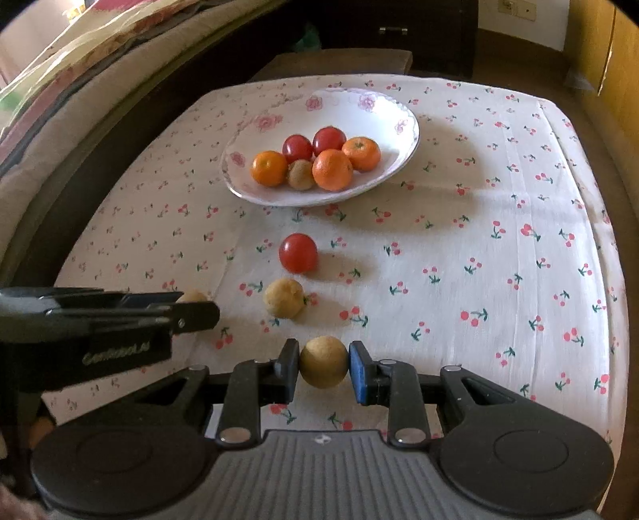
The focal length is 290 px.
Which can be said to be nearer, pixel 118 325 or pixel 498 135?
pixel 118 325

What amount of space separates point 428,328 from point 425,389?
0.101m

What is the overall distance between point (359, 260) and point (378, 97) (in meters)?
0.187

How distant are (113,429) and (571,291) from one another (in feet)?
0.863

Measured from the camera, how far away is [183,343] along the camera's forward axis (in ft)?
0.694

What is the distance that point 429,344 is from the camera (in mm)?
178

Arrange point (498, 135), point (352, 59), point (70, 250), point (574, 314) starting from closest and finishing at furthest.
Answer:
point (574, 314), point (498, 135), point (70, 250), point (352, 59)

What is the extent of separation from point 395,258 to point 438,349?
7.2 centimetres

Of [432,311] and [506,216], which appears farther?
[506,216]

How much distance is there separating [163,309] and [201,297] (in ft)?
0.178

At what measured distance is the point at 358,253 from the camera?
0.220 meters

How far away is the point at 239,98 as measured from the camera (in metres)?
0.401

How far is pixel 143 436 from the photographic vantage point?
49 mm

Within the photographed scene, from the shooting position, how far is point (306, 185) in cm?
23.8

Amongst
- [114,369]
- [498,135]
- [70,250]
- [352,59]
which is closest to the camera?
[114,369]

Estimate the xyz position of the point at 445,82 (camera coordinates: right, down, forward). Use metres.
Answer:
(0.167, -0.263, 0.312)

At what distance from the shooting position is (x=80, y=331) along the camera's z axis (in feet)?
0.271

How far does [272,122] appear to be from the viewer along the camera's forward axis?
0.299 metres

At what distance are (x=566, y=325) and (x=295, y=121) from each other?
32.6 cm

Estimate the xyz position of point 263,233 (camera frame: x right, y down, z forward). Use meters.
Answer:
(-0.049, -0.037, 0.247)

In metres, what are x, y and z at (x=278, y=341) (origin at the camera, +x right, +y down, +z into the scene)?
(-0.030, 0.043, 0.200)

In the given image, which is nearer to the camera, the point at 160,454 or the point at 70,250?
the point at 160,454

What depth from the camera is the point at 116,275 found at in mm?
261
